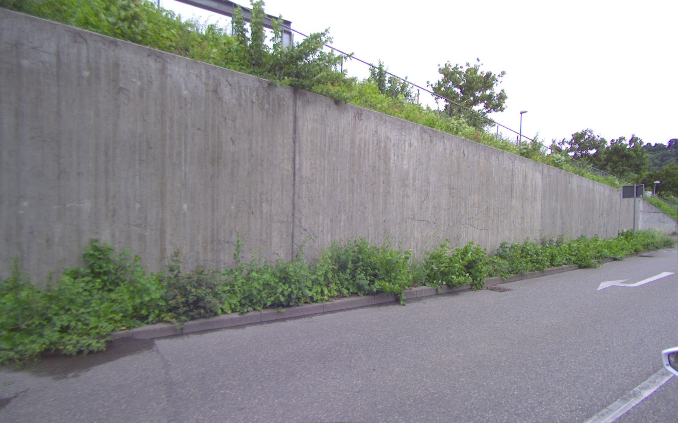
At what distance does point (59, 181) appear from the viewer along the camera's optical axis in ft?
15.5

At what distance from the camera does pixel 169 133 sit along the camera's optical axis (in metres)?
5.42

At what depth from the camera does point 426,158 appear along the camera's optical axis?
8653 millimetres

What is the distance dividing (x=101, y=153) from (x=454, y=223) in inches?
313

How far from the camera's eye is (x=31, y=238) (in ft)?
15.2

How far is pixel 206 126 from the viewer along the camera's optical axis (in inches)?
222

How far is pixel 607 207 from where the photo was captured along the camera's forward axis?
17.9 meters

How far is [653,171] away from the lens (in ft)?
149

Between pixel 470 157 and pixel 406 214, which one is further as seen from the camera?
pixel 470 157

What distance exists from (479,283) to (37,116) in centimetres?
805

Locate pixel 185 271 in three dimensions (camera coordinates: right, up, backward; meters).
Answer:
(-2.52, -0.89, -5.63)

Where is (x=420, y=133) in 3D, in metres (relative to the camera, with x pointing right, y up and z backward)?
(1.94, 1.91, -8.58)

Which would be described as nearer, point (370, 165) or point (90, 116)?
point (90, 116)

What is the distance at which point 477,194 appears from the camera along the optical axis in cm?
1003

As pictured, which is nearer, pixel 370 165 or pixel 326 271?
pixel 326 271

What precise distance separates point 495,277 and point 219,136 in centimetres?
659

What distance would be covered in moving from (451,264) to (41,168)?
6.83 metres

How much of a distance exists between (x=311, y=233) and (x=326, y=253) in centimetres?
136

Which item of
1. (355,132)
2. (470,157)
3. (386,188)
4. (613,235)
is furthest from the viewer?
(613,235)

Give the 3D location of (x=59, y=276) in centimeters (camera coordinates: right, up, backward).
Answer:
(-381, -81, -470)

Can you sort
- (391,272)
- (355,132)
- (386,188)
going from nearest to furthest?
(391,272) < (355,132) < (386,188)

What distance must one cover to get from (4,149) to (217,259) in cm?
306

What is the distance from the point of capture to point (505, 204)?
11.0m
